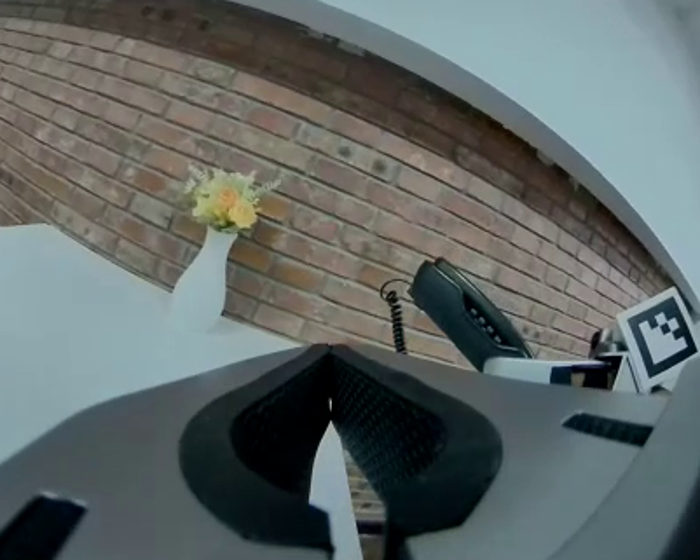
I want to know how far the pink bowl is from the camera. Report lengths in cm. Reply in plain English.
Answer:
This photo doesn't show any pink bowl.
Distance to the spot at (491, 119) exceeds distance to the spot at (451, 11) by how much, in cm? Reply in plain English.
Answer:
Relative to the spot at (451, 11), the spot at (491, 119) is further back by 21 cm.
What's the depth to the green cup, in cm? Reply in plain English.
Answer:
This photo doesn't show any green cup.
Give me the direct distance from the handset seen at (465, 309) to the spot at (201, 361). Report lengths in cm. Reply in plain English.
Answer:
The 3D distance between the handset seen at (465, 309) and the spot at (201, 361) comes to 40 cm.
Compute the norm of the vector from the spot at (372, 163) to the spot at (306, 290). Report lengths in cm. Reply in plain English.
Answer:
The distance from the spot at (372, 163) to the spot at (306, 290) is 31 cm.
